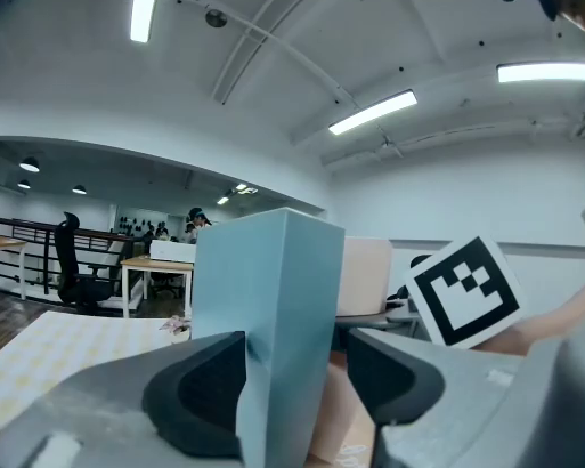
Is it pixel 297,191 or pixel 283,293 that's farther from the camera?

pixel 297,191

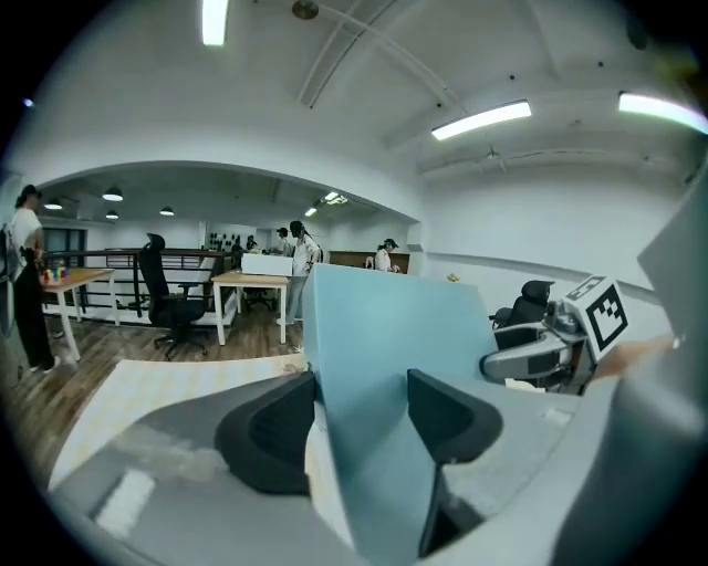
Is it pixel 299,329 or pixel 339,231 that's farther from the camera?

pixel 339,231

